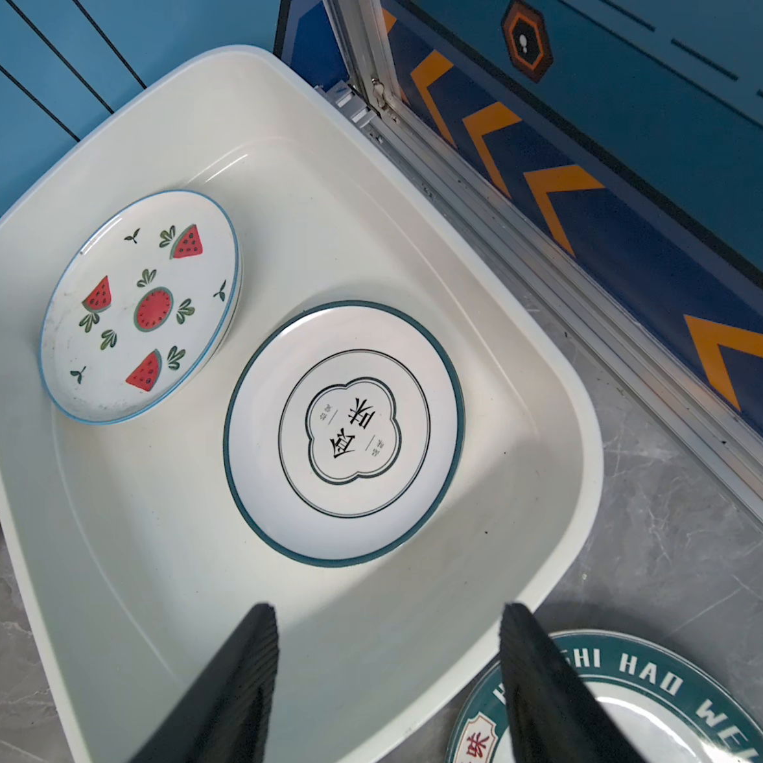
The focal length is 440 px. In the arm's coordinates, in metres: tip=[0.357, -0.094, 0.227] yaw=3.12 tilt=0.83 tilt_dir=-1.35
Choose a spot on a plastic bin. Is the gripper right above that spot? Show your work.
Plastic bin: at (155, 551)
Where the gripper would land: (464, 565)
Offset right in the picture ≈ -0.237 m
Offset up in the picture ≈ 0.008 m
Picture right, in the arm's axes = (cos(yaw), sin(yaw)) = (cos(3.12), sin(3.12)) = (-1.000, 0.022)
Picture up, in the arm's axes = (-sin(yaw), cos(yaw)) = (-0.022, -1.000)
Move = offset right × picture right + offset up × picture up = -0.237 × (-1.000, 0.022) + 0.008 × (-0.022, -1.000) = (0.237, -0.013) m
Target = tip + move = (0.357, -0.094) + (0.237, -0.013) = (0.594, -0.107) m
Length of the move = √(0.237² + (-0.013)²) = 0.237 m
Lined up (within 0.02 m)? 0.237 ≥ 0.02, so no
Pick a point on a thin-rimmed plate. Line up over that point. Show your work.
Thin-rimmed plate: at (345, 432)
Where the gripper would land: (464, 565)
Offset right in the picture ≈ -0.085 m
Offset up in the picture ≈ 0.088 m
Picture right, in the arm's axes = (cos(yaw), sin(yaw)) = (cos(3.12), sin(3.12)) = (-1.000, 0.022)
Picture up, in the arm's axes = (-sin(yaw), cos(yaw)) = (-0.022, -1.000)
Move = offset right × picture right + offset up × picture up = -0.085 × (-1.000, 0.022) + 0.088 × (-0.022, -1.000) = (0.083, -0.090) m
Target = tip + move = (0.357, -0.094) + (0.083, -0.090) = (0.440, -0.184) m
Length of the move = √(0.083² + (-0.090)²) = 0.122 m
Lined up before the move (within 0.02 m)? 0.122 ≥ 0.02, so no
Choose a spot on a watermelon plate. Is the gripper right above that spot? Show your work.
Watermelon plate: at (142, 306)
Where the gripper would land: (464, 565)
Offset right in the picture ≈ -0.262 m
Offset up in the picture ≈ 0.195 m
Picture right, in the arm's axes = (cos(yaw), sin(yaw)) = (cos(3.12), sin(3.12)) = (-1.000, 0.022)
Picture up, in the arm's axes = (-sin(yaw), cos(yaw)) = (-0.022, -1.000)
Move = offset right × picture right + offset up × picture up = -0.262 × (-1.000, 0.022) + 0.195 × (-0.022, -1.000) = (0.258, -0.201) m
Target = tip + move = (0.357, -0.094) + (0.258, -0.201) = (0.615, -0.295) m
Length of the move = √(0.258² + (-0.201)²) = 0.327 m
Lined up (within 0.02 m)? 0.327 ≥ 0.02, so no
